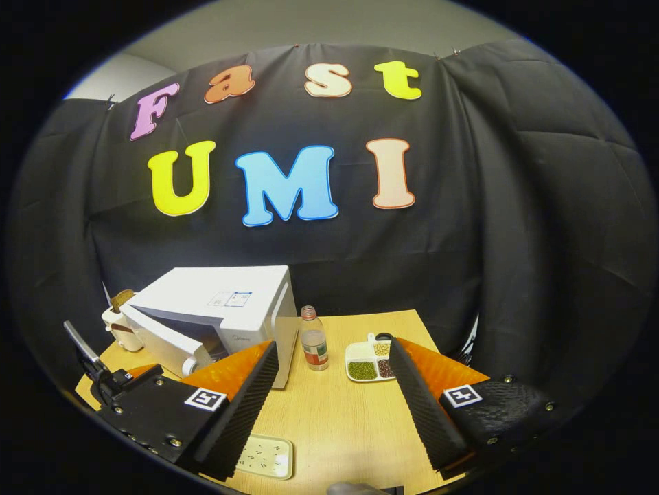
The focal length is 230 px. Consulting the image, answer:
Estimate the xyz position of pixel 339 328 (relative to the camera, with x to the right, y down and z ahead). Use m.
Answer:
(0.031, 0.282, 0.638)

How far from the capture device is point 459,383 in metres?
0.074

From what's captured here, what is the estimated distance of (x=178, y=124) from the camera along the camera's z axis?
1.988 feet

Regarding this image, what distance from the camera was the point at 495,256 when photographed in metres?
0.611

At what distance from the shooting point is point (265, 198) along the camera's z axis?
71.6 centimetres

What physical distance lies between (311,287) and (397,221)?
16.21 inches

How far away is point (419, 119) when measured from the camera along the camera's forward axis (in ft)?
2.198

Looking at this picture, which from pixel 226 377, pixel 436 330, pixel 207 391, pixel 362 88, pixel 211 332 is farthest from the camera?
pixel 436 330

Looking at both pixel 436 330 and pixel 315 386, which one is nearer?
pixel 315 386

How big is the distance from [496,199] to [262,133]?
86.4cm

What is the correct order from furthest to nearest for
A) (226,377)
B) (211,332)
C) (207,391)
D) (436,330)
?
(436,330) → (211,332) → (226,377) → (207,391)

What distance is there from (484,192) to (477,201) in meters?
0.103

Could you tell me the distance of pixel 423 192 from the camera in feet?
2.406

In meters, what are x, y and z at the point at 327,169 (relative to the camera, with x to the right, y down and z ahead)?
(-0.008, -0.301, 0.708)

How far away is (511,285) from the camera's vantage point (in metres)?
0.557

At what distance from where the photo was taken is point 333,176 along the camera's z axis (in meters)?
0.714

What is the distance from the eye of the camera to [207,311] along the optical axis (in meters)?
0.365

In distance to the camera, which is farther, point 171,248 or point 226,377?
point 171,248

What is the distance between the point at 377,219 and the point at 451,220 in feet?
0.967

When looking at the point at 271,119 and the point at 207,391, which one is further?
the point at 271,119

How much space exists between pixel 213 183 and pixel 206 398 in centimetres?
79.8

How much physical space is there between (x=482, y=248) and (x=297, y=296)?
28.38 inches

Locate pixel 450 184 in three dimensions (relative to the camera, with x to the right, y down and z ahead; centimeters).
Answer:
(45.8, -27.3, 71.6)
